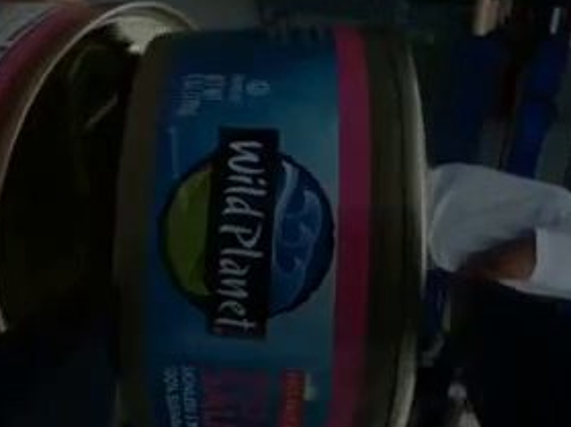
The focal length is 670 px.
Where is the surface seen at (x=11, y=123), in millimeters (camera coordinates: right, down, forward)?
(-47, -16, 110)

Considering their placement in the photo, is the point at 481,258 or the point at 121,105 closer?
the point at 121,105

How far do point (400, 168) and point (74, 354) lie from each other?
0.176ft

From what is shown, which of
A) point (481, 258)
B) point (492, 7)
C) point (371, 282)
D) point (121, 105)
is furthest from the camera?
point (492, 7)

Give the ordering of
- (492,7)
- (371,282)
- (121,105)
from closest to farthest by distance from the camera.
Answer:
(371,282) → (121,105) → (492,7)

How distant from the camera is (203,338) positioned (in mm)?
102

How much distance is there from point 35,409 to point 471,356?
0.062 metres

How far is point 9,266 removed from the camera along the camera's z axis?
11.3 centimetres

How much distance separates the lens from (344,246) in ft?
0.327

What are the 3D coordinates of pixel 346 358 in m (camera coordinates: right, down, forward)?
(0.009, 0.022, 0.103)

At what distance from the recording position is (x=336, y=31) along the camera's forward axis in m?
0.115

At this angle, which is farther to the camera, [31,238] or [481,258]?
[481,258]

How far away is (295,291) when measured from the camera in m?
0.100

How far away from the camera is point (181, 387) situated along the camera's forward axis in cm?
10.5

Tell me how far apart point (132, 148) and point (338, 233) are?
34 mm

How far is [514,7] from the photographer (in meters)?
2.477

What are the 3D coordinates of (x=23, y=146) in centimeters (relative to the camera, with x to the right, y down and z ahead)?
(-4.5, -1.2, 11.1)

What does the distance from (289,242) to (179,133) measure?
0.078 ft

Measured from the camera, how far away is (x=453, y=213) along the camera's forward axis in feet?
4.842

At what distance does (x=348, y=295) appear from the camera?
0.330ft

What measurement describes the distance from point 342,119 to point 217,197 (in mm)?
22

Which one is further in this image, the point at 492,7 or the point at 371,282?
the point at 492,7
